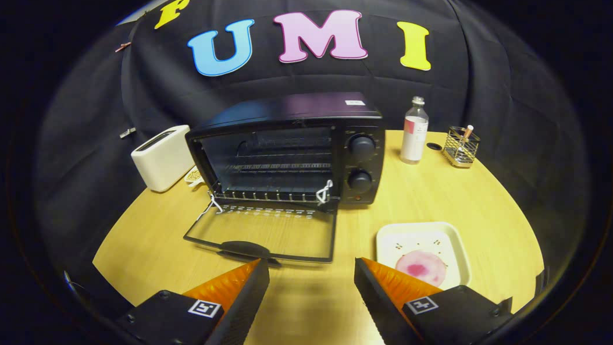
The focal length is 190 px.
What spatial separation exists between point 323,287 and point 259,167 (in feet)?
1.109

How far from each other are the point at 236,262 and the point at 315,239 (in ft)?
0.476

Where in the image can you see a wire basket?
[462,145]

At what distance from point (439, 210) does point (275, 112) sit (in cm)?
37.0

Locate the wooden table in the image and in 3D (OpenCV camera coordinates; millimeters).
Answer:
[310,317], at (4, 221, 183)

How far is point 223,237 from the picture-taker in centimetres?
32.4

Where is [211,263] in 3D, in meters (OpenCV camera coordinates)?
(-0.170, 0.182, 0.273)

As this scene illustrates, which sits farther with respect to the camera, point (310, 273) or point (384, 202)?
point (384, 202)

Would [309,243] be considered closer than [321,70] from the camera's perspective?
Yes

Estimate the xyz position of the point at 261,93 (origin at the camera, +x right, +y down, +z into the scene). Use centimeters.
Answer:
(-18.5, -37.3, 71.1)

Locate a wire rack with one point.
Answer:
(275, 174)

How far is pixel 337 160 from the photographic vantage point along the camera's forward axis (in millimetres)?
291

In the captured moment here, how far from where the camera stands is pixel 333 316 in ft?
0.589

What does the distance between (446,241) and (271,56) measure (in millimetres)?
844

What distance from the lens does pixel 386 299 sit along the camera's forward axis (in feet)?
0.238

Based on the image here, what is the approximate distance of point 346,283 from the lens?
224mm

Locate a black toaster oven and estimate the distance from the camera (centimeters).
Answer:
[292,148], 48.5 centimeters

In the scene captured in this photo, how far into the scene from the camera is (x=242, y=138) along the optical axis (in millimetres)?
479

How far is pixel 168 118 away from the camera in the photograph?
29.24 inches

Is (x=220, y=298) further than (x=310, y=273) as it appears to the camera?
No

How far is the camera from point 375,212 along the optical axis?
13.24 inches

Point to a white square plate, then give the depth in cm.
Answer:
(455, 241), 23.1 cm

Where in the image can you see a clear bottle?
(414, 130)
